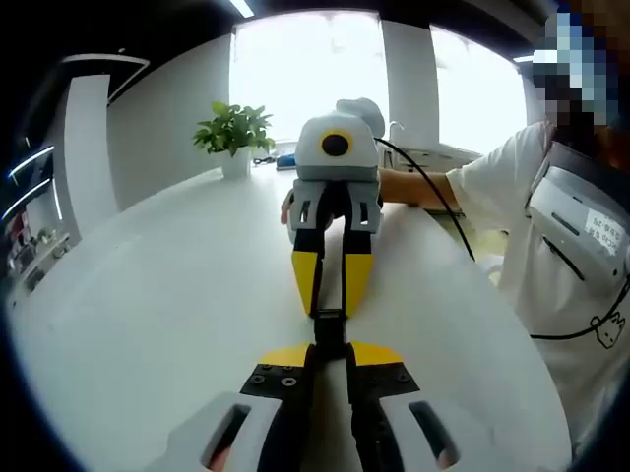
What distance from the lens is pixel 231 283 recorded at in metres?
0.195

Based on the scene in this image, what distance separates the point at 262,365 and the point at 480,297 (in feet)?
0.629

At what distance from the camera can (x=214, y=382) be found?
102mm

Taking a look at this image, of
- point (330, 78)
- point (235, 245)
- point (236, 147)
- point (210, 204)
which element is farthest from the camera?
point (330, 78)

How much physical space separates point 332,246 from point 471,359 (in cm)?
19.2

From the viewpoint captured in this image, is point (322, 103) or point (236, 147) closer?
point (236, 147)

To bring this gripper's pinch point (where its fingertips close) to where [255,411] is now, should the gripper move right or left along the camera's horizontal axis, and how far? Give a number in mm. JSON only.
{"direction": "left", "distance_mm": 19}

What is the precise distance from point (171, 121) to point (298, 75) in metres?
1.690

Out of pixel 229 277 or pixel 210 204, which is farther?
pixel 210 204

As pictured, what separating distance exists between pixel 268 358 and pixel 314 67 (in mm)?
2462

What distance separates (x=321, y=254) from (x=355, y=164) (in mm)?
85

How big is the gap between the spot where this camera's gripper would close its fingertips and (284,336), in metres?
0.034

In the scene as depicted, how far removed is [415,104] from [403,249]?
238.1 cm

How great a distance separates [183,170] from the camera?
2.097m

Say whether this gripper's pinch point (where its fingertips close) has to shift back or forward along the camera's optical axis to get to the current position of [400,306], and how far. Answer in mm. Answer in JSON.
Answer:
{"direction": "forward", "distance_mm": 35}

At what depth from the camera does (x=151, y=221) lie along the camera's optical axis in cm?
41.5

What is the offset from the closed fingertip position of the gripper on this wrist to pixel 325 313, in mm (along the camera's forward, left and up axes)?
(24, -3, 2)

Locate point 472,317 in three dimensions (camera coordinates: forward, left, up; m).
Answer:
(0.136, -0.125, -0.059)

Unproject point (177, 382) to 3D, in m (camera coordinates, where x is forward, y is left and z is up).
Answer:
(0.095, 0.103, -0.095)

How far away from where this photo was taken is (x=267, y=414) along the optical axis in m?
0.048

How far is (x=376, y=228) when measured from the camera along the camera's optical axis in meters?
0.174

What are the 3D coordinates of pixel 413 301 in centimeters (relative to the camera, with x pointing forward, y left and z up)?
(16.3, -7.7, -4.7)

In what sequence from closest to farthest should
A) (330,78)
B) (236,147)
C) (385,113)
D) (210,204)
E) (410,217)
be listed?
(410,217) → (210,204) → (236,147) → (330,78) → (385,113)

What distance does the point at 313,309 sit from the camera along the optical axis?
0.154 m

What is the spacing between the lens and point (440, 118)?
1.799m

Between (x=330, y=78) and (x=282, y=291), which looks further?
(x=330, y=78)

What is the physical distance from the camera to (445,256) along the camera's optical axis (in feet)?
0.720
